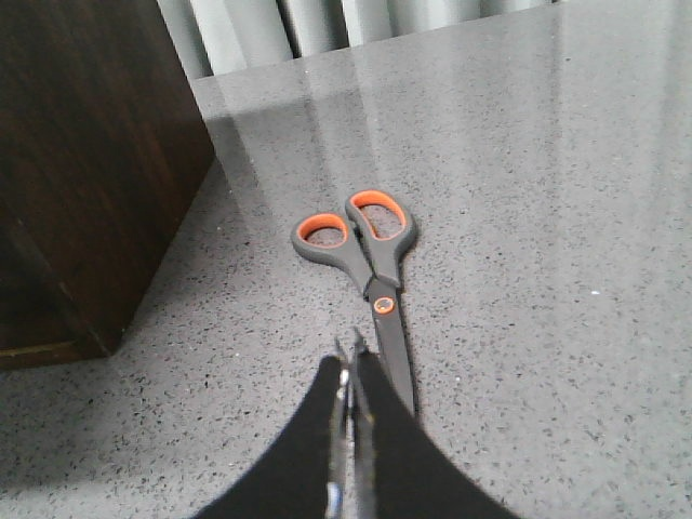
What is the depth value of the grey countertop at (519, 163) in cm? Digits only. 38
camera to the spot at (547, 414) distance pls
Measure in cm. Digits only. 22
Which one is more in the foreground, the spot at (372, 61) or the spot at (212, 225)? spot at (212, 225)
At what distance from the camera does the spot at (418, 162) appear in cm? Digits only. 42
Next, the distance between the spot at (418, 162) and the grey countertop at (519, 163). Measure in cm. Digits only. 8
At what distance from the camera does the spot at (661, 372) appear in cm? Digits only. 22
